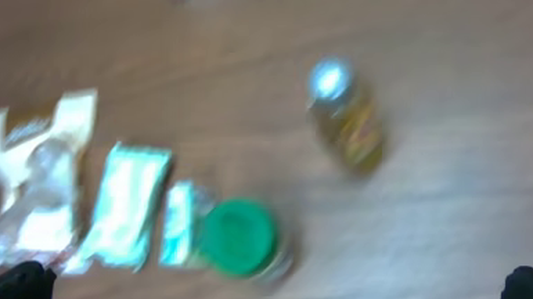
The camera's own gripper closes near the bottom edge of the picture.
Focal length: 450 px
Question: left or right of the gripper, the bottle seen at (341, 108)?
Answer: right

Question: How far must you still advance to be level with the bottle seen at (341, 108), in cm? No need to be exact.
Answer: 24 centimetres

